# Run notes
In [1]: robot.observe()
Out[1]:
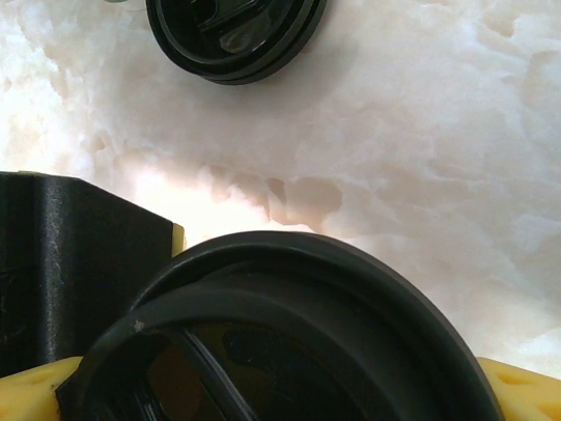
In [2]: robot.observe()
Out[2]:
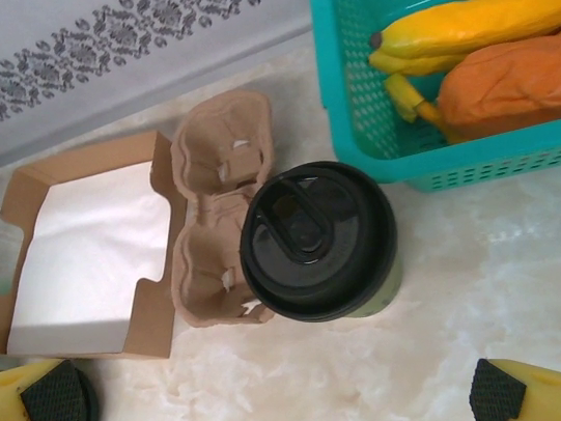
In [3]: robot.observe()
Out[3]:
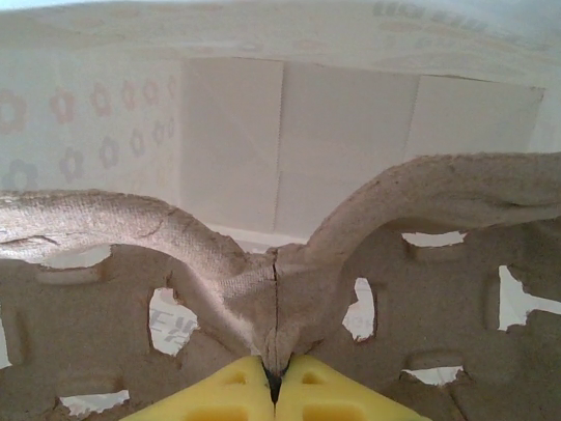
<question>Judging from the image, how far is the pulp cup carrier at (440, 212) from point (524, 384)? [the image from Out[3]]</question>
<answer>My estimate is 6.6 cm.</answer>
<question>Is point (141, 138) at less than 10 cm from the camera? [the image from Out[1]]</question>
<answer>no</answer>
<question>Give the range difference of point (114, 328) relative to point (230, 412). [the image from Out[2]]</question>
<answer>Around 5.9 cm, I think.</answer>
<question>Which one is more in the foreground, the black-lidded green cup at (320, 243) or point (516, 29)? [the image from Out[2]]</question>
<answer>Looks like the black-lidded green cup at (320, 243).</answer>
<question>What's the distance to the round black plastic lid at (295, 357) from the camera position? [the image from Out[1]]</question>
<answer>Its depth is about 6.6 cm.</answer>
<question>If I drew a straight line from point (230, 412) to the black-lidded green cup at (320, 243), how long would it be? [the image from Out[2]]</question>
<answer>19.0 cm</answer>
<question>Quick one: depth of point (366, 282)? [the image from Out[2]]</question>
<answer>That's 19.8 cm.</answer>
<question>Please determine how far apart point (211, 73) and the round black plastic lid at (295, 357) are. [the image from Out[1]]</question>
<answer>About 15.8 cm apart.</answer>
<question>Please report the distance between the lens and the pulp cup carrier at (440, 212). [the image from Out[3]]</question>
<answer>Looks like 9.1 cm.</answer>
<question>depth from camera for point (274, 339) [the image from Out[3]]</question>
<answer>Estimated at 8.7 cm.</answer>
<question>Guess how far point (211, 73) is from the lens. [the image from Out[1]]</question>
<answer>Its depth is about 19.2 cm.</answer>
